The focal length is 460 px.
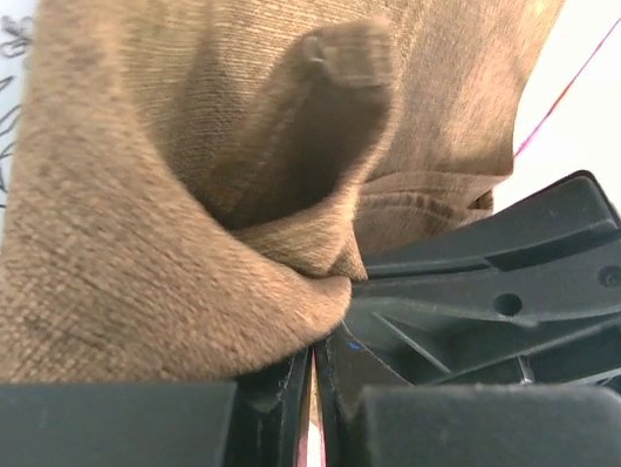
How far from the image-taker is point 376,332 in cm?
17.1

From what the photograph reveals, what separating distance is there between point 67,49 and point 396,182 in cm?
14.9

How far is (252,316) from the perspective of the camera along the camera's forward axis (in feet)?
0.281

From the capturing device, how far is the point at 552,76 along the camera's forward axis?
0.325 meters

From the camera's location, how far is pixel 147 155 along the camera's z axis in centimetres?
7.3

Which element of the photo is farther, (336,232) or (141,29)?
(336,232)

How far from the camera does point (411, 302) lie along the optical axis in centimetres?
15.4

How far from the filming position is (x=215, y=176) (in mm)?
110

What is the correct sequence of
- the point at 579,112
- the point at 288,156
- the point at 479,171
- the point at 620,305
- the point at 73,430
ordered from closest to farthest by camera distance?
1. the point at 73,430
2. the point at 288,156
3. the point at 620,305
4. the point at 479,171
5. the point at 579,112

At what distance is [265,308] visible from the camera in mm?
88

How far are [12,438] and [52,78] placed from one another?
0.052m

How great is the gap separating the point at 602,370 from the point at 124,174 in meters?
0.170

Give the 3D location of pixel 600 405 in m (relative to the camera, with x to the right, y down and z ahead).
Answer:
(0.021, 0.012, 0.032)

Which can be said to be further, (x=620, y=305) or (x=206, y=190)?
(x=620, y=305)

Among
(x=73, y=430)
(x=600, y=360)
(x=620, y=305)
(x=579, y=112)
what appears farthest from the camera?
(x=579, y=112)

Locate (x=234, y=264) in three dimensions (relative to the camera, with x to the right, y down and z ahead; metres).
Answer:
(-0.014, 0.006, 0.083)

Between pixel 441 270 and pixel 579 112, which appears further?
pixel 579 112

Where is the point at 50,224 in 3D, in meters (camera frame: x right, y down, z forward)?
(-0.040, -0.001, 0.070)

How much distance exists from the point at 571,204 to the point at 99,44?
0.514 feet

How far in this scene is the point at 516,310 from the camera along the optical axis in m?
0.151

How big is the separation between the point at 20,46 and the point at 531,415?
0.093 m

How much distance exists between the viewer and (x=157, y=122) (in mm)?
94

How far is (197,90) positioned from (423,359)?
13.1 cm
